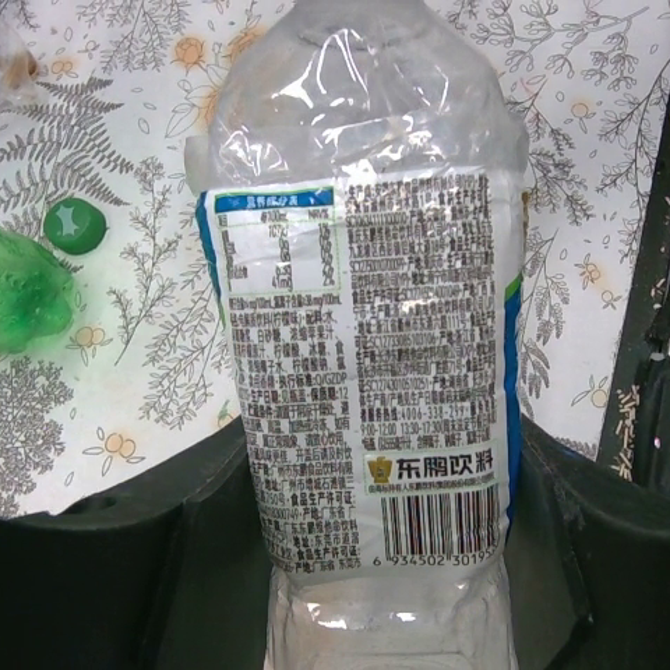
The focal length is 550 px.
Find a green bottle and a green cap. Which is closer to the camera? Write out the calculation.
Green bottle: pixel (16, 286), depth ~ 25.1 cm
Green cap: pixel (76, 226), depth ~ 29.3 cm
Depths: 25.1 < 29.3
Answer: green bottle
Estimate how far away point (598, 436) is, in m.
0.26
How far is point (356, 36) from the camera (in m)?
0.10
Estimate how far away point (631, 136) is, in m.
0.30
